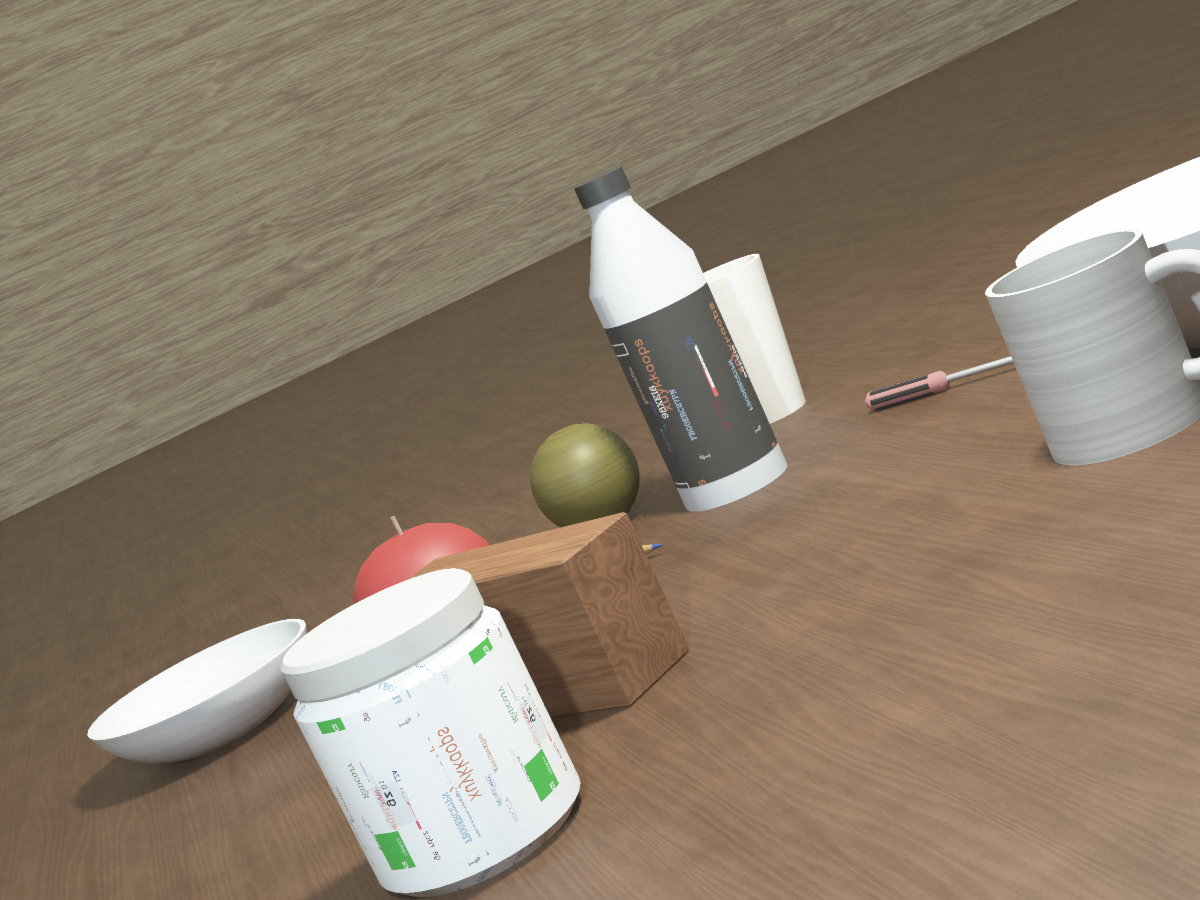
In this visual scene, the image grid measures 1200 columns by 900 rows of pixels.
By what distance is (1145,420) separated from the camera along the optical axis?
0.758 meters

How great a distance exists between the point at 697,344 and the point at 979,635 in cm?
36.5

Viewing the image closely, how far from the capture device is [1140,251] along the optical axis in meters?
0.757

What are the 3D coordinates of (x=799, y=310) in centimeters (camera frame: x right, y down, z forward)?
(17.4, -12.2, 151.8)

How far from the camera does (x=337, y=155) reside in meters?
3.393

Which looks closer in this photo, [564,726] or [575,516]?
[564,726]

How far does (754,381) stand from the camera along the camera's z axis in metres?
1.130

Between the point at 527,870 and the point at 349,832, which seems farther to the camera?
the point at 349,832

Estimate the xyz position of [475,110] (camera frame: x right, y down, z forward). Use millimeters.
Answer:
(-248, -677, 3466)

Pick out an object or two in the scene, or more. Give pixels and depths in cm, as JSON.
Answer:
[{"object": "screwdriver", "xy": [923, 386], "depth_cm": 101.6}, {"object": "bottle", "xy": [676, 351], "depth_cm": 97.1}]

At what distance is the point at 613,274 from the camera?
3.184 feet

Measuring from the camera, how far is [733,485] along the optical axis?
0.986 m

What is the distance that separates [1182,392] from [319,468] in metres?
1.302

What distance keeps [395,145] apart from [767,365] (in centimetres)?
241.3

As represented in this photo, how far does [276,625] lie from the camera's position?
3.408 feet

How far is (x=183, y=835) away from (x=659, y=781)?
1.006 feet

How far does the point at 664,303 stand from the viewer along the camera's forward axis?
0.967 m
